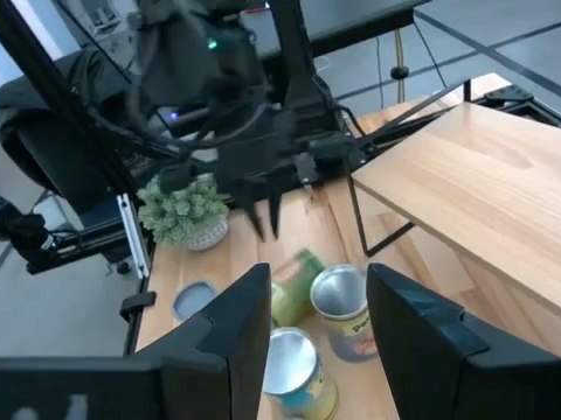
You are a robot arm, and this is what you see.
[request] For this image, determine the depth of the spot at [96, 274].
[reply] Roughly 205.5 cm.
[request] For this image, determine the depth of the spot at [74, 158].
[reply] Roughly 157.5 cm.
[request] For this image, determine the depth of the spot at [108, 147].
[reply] Roughly 63.0 cm.
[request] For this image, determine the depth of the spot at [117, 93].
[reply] Roughly 158.0 cm.
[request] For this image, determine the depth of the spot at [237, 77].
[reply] Roughly 33.8 cm.
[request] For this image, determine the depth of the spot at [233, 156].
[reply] Roughly 34.0 cm.
